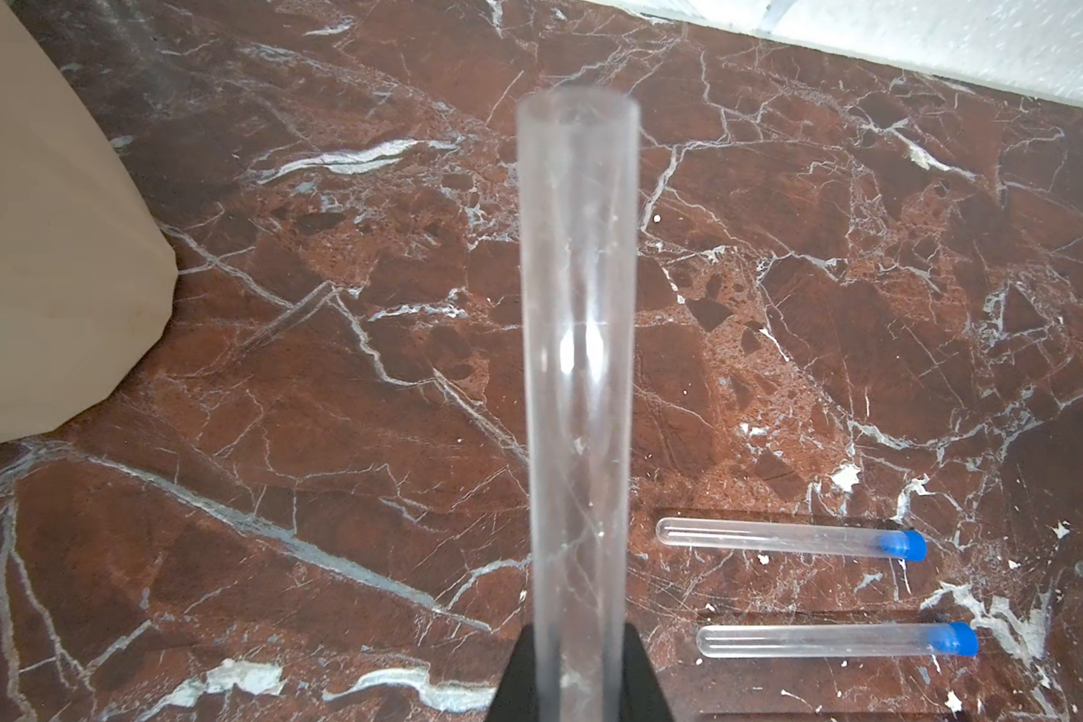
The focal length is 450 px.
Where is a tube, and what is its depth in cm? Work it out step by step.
Position in the image: (856, 542)
Endpoints: (657, 528), (926, 546)
Size in pixels = √((926 - 657)² + (546 - 528)²) = 270 px
True size ≈ 16.0 cm
Depth = focal length · true size / size in pixels = 450 · 16.0 / 270 = 26.7 cm
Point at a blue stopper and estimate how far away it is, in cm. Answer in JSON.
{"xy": [905, 544], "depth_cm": 25.9}
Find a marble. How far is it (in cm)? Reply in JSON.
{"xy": [238, 569], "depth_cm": 21.2}
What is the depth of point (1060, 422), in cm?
32.4
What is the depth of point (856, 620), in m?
0.26
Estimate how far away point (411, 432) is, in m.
0.24
